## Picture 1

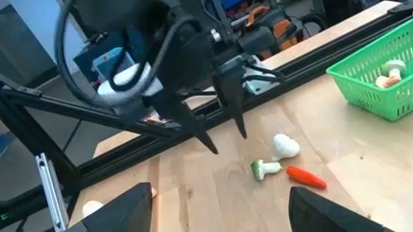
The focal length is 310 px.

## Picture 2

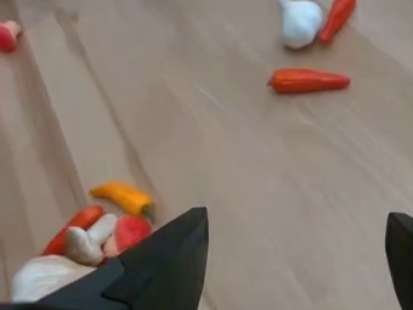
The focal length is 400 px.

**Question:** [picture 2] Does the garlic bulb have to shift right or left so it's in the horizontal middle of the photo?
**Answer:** left

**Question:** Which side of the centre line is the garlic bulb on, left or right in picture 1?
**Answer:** right

